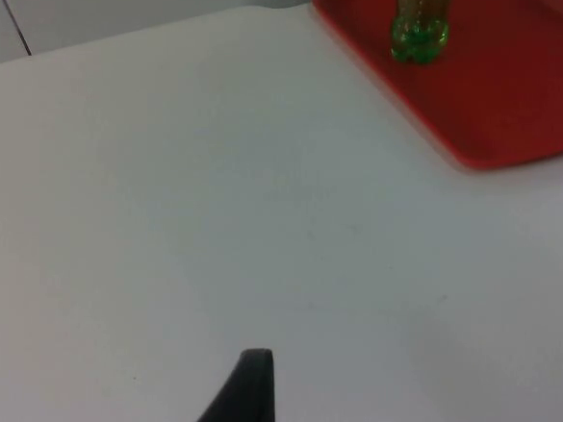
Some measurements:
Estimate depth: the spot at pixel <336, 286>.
46.6 centimeters from the camera.
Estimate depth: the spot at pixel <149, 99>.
64.1 centimeters from the camera.
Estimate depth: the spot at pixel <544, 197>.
51.2 centimeters from the camera.
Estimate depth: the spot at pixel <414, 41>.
62.8 centimeters from the camera.
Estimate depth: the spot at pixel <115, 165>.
57.6 centimeters from the camera.
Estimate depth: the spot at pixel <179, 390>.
41.8 centimeters from the camera.
